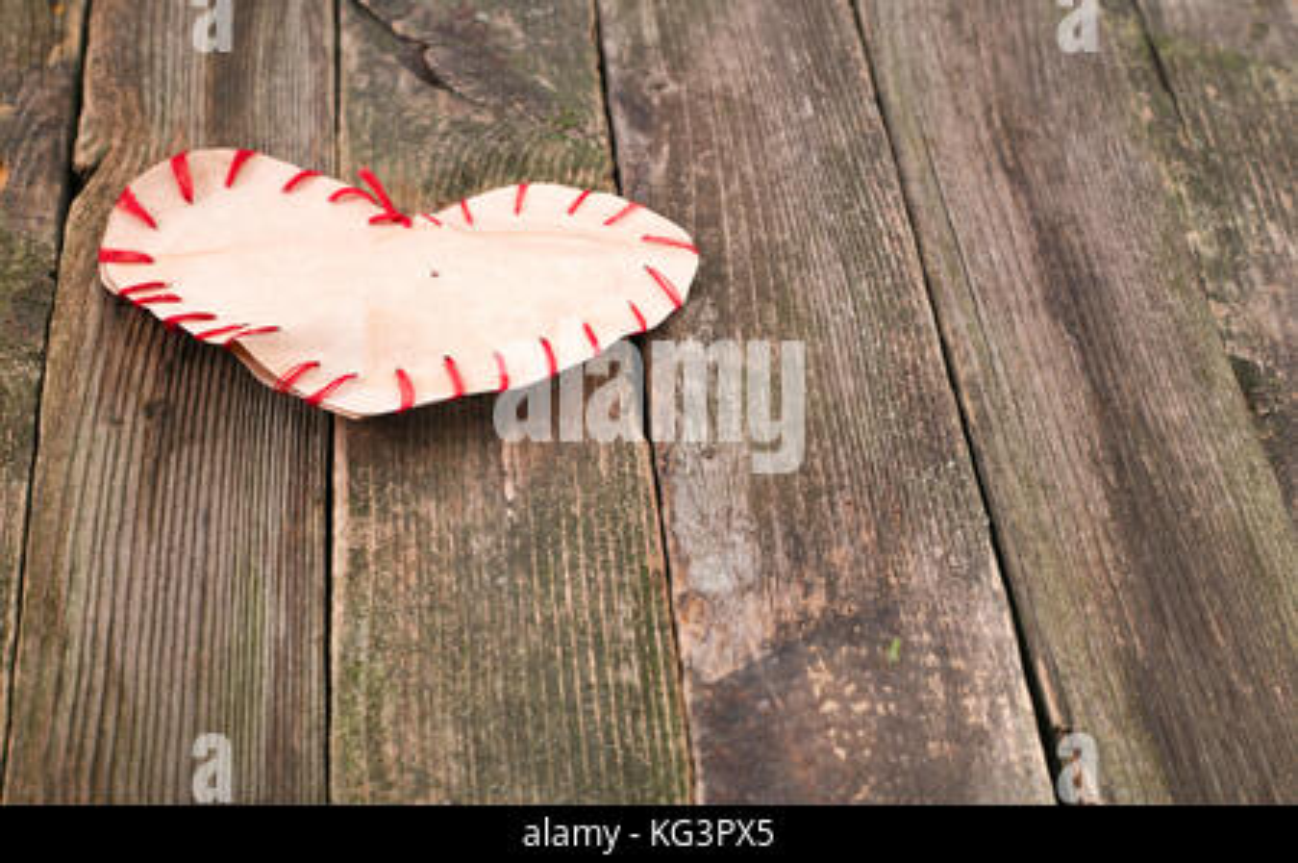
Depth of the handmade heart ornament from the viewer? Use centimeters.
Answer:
67.1 centimetres
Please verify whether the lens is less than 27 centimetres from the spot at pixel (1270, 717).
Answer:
no
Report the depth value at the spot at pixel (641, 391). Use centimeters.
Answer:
67.0 centimetres
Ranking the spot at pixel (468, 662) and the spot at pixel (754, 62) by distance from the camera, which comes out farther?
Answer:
the spot at pixel (754, 62)
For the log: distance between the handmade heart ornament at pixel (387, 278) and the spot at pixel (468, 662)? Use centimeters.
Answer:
13.8 centimetres
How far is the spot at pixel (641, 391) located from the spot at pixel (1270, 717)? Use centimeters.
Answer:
22.4 centimetres
